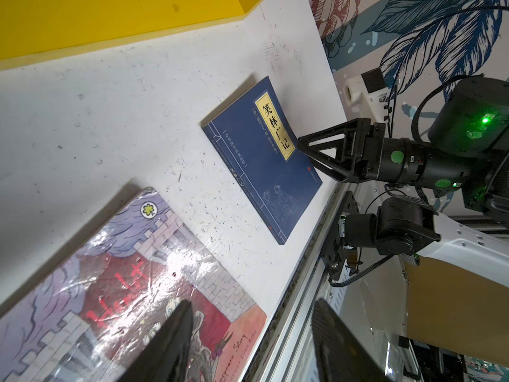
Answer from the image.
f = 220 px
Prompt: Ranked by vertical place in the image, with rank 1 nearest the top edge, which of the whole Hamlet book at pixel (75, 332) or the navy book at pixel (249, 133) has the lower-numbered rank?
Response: the navy book

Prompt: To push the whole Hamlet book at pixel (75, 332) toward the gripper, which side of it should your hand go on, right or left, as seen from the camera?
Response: left

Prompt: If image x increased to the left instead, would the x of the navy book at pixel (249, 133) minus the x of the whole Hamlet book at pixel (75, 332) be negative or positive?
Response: negative

